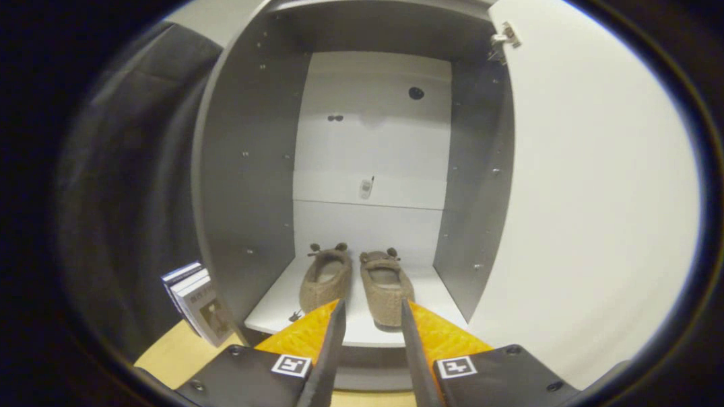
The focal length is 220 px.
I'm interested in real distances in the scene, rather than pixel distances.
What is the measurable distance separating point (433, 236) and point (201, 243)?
45.3 cm

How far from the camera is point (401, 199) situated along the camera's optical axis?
47.6 centimetres

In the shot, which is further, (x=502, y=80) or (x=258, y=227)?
(x=258, y=227)

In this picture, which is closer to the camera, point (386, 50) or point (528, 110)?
point (528, 110)

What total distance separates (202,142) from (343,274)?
0.287m

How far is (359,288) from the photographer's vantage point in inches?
15.03

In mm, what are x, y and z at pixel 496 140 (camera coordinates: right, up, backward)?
(176, 101, -245)

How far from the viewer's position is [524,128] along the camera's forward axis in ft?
0.569

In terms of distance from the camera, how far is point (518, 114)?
0.597 feet

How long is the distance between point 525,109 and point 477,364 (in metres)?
0.257

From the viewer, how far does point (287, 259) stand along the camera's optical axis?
1.488ft

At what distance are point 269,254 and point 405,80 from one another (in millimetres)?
525

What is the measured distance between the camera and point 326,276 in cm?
35.2

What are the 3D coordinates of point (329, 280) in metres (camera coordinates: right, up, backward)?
(-0.046, -0.120, -0.282)

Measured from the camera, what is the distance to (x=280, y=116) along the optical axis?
36.4cm

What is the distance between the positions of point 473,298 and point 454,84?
0.509 m

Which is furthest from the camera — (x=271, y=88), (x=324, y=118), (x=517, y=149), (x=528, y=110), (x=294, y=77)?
(x=324, y=118)

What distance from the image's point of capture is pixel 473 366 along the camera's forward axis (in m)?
0.052

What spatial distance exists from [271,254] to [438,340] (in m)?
0.361

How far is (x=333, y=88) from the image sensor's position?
0.454 m

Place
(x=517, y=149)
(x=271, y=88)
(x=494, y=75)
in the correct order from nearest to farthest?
(x=517, y=149)
(x=494, y=75)
(x=271, y=88)

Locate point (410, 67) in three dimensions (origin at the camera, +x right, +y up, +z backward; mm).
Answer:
(108, 390, -439)

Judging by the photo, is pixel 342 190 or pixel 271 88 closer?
pixel 271 88
